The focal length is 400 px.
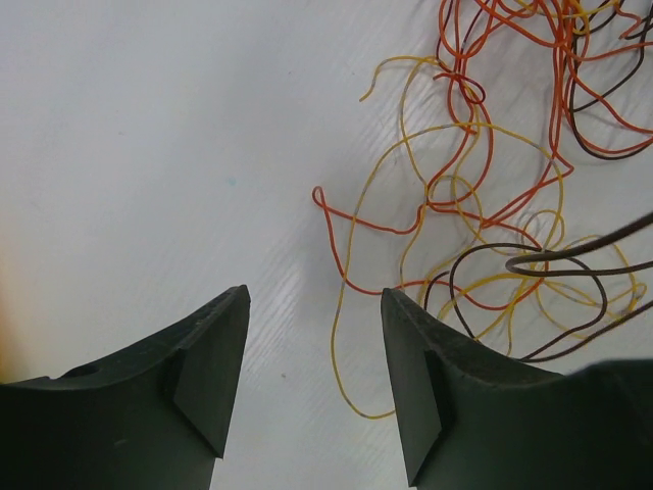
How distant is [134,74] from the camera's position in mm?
249

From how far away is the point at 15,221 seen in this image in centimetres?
26.0

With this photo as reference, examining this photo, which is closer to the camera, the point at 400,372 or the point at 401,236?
the point at 400,372

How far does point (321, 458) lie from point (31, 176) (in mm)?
262

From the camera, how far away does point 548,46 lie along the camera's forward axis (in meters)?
0.230

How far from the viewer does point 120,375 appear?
71 millimetres

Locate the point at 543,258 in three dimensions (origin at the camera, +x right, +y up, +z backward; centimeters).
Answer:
(12.7, -0.5, -23.6)

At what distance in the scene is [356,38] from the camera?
23.8cm

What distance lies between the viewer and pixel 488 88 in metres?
0.234

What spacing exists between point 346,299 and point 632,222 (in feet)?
0.571

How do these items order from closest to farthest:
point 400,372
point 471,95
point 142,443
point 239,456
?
point 142,443
point 400,372
point 471,95
point 239,456

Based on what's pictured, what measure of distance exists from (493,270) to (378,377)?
96 millimetres

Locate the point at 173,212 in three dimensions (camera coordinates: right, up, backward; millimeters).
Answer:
(-98, 24, -252)

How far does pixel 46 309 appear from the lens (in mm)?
261

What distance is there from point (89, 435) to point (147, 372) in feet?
0.060

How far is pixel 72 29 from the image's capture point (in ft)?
0.823

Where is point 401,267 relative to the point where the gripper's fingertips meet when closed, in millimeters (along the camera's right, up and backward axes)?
(49, 6, -93)

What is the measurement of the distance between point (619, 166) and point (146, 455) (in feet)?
0.891

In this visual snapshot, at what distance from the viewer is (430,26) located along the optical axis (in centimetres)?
23.5

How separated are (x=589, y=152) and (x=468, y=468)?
0.753ft

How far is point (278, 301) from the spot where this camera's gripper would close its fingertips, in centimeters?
10.4

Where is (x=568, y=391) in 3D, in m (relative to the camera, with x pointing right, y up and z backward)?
(0.024, -0.014, -0.039)

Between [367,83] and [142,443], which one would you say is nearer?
[142,443]

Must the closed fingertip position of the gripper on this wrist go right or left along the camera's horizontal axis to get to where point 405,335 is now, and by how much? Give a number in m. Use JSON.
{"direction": "right", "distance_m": 0.026}

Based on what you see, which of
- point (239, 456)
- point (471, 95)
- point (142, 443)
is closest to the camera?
point (142, 443)

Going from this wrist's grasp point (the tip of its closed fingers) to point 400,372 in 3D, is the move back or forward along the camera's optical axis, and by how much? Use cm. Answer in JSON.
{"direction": "back", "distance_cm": 3.7}
